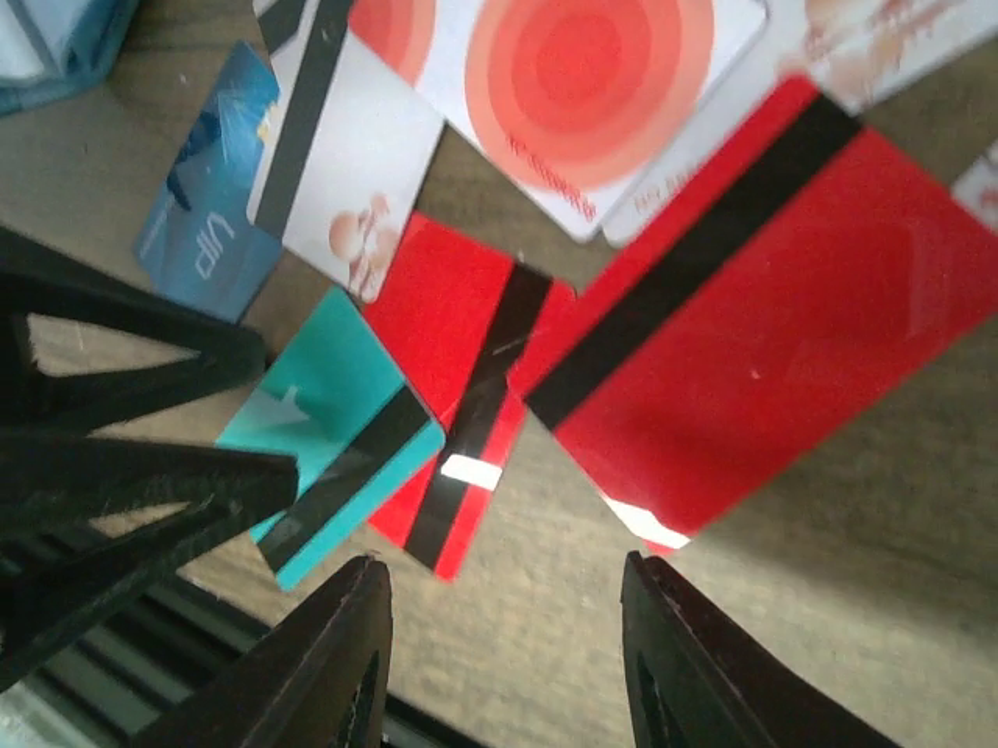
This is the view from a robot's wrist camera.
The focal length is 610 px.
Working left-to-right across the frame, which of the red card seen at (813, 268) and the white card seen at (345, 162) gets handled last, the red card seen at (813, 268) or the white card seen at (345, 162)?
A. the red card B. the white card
A
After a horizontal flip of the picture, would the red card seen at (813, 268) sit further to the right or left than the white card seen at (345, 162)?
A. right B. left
B
